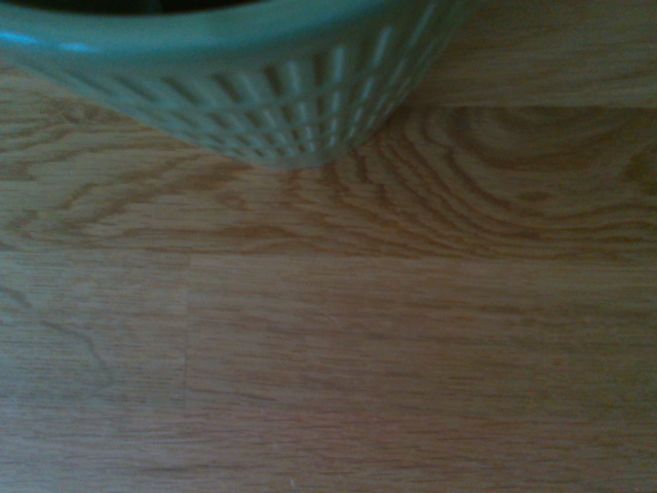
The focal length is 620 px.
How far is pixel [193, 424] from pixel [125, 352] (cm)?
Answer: Between pixel [193, 424] and pixel [125, 352], the distance is 2.9 centimeters.
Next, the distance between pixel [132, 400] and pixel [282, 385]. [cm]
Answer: The distance separating pixel [132, 400] and pixel [282, 385] is roughly 4.4 centimeters.
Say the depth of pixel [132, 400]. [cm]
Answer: The distance between the lens and pixel [132, 400] is 18.5 centimeters.
